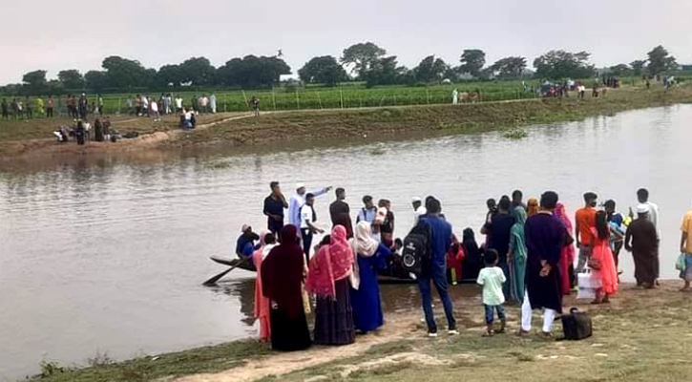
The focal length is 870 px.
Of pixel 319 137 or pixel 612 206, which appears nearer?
pixel 612 206

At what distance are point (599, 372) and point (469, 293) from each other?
19.4 feet

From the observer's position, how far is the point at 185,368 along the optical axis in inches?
410

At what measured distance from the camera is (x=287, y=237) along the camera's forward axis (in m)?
10.7

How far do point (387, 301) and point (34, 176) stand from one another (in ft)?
85.1

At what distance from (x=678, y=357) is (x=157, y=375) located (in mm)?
5747

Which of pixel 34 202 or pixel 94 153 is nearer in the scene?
pixel 34 202

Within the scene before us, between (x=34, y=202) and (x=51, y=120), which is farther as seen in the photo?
(x=51, y=120)

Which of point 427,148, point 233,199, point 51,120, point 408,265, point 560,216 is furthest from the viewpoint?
point 51,120

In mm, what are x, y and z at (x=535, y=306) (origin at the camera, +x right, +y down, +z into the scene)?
(2240, 1356, 10203)

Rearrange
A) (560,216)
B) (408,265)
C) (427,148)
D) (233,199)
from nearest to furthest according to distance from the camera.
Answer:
(408,265) → (560,216) → (233,199) → (427,148)

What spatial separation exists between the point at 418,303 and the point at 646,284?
3.52m

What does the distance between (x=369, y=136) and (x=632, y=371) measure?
43556 mm

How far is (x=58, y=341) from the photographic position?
12750 millimetres

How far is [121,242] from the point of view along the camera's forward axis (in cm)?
2070

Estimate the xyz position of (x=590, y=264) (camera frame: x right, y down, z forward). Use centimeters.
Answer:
(347, 104, 1227)

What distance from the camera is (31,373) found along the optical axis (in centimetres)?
1135

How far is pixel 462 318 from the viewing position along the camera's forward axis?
12.1 metres

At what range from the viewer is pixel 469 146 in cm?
4134

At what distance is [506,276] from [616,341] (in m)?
3.32

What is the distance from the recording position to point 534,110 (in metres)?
60.3

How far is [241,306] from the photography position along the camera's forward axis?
562 inches

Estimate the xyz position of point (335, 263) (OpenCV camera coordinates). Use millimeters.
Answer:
(-132, 908, 10898)
